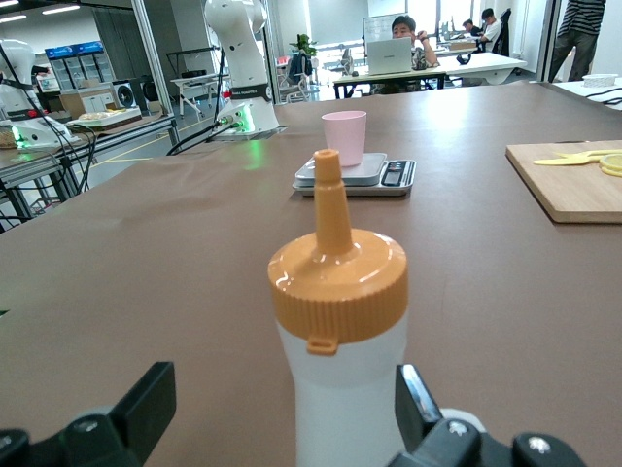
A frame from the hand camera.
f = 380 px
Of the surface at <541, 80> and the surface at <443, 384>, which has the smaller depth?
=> Of the two, the surface at <541, 80> and the surface at <443, 384>, the one nearest the camera is the surface at <443, 384>.
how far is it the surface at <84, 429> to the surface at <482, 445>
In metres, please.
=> The direct distance between the surface at <84, 429> and the surface at <482, 445> works out to 0.108 m.
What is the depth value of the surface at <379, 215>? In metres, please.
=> The surface at <379, 215> sits 0.552 m from the camera.
